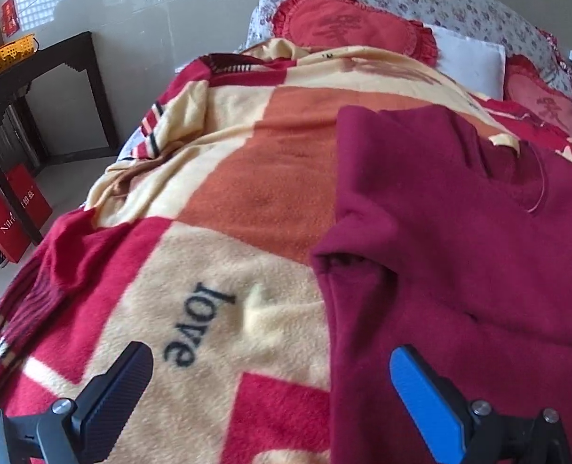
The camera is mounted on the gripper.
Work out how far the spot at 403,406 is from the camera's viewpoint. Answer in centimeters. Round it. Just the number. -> 11
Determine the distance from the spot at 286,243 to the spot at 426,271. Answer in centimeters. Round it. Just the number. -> 9
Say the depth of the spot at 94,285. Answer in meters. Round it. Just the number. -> 0.16
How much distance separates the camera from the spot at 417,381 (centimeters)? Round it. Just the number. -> 8
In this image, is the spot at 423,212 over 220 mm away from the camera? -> No.
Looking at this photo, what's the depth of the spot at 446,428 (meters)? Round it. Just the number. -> 0.06
